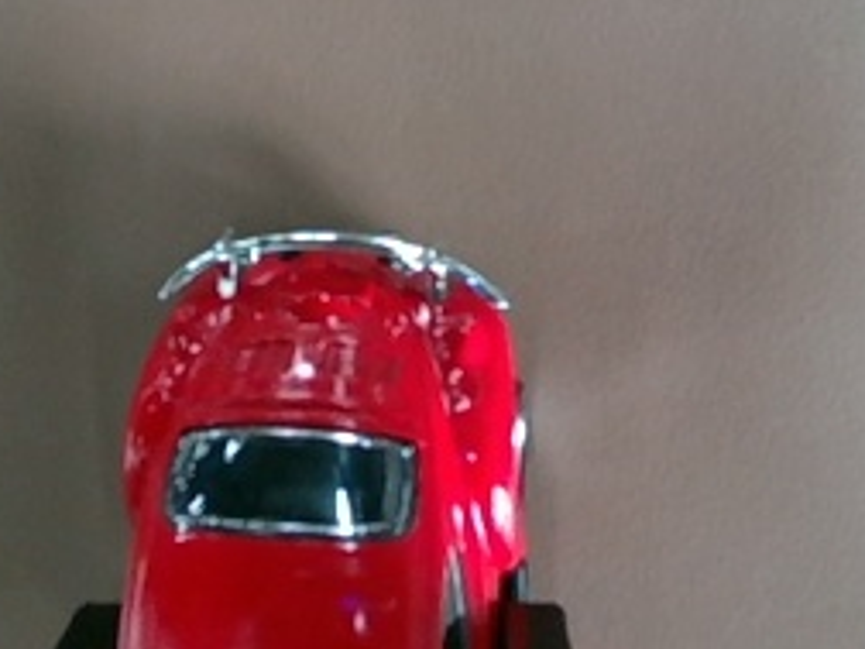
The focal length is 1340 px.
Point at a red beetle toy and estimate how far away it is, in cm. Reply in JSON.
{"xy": [324, 465], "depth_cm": 12.6}
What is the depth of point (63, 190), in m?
0.17
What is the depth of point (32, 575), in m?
0.17
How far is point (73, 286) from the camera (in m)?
0.17
